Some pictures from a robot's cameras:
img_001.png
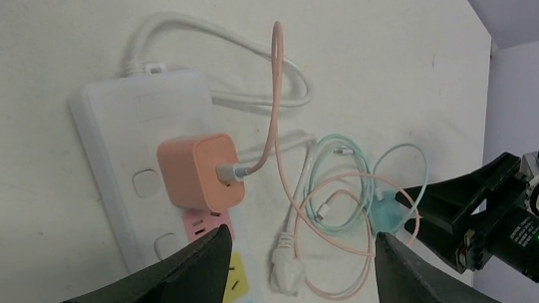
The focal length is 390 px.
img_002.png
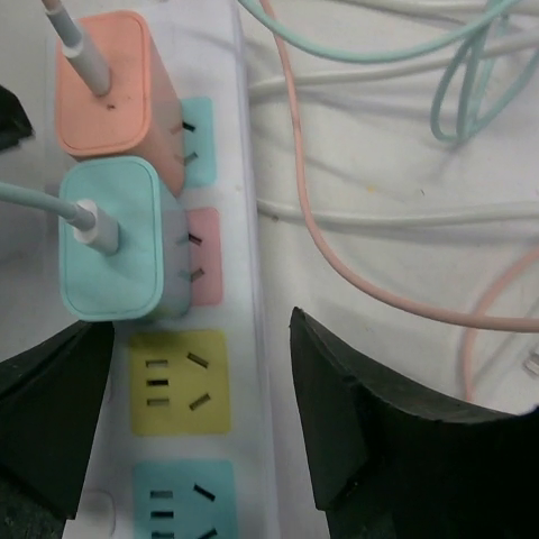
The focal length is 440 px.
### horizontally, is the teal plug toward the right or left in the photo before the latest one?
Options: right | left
right

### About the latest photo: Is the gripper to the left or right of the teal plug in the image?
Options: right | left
right

